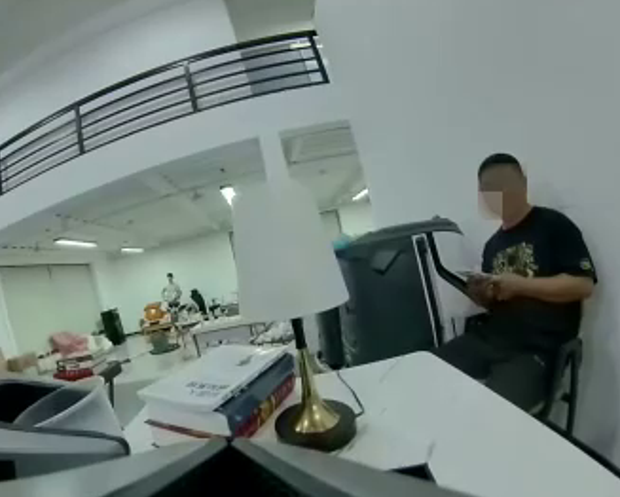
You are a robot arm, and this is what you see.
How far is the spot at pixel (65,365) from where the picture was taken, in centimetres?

104.6 cm

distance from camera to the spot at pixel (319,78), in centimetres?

329.2 cm

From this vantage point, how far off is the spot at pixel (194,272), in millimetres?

5986 mm

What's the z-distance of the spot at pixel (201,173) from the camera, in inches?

144.1 in

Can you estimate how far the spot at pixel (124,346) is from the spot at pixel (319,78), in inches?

248.3 in

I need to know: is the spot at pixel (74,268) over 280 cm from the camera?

yes

